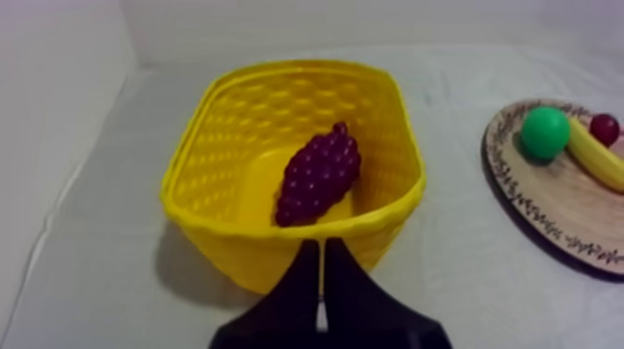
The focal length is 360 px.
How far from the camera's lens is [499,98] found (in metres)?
0.512

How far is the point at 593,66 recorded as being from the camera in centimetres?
60.5

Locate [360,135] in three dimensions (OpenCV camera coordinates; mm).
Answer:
(56, -48, 410)

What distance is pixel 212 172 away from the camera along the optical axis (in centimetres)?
34.4

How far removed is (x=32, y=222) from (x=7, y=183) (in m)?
0.065

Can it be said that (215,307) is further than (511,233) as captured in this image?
No

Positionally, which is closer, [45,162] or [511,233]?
[511,233]

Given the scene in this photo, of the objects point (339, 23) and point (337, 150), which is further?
point (339, 23)

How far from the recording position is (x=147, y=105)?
56.5cm

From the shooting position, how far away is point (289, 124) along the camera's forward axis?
16.92 inches

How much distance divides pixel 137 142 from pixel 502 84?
599 millimetres

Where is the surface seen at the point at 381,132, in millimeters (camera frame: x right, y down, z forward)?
(73, -47, 373)

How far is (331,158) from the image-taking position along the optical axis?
0.356 metres

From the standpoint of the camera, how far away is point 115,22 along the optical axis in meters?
0.571

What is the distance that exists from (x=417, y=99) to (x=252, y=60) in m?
0.317

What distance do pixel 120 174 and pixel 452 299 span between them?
0.427m

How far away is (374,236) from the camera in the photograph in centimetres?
23.1

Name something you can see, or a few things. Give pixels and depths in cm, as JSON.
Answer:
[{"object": "yellow basket", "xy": [189, 161], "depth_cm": 29.7}]
